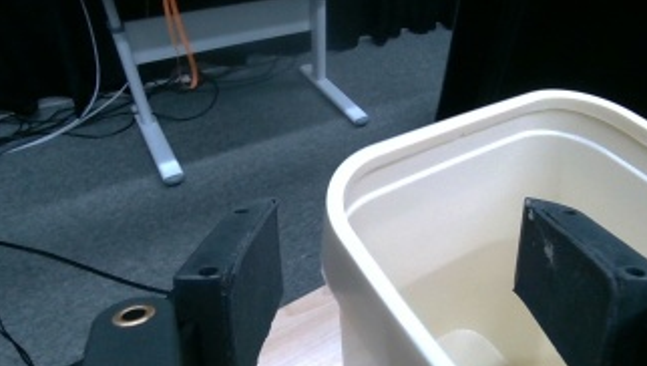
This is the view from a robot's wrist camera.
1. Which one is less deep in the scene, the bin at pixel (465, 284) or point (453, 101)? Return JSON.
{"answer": "bin at pixel (465, 284)"}
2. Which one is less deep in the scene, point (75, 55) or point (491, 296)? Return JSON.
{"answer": "point (491, 296)"}
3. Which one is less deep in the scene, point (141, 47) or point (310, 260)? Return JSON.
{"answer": "point (310, 260)"}
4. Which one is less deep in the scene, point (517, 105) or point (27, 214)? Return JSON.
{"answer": "point (517, 105)"}
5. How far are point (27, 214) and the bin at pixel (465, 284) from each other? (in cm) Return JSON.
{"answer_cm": 149}
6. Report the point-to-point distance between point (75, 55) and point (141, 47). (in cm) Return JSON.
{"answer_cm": 26}
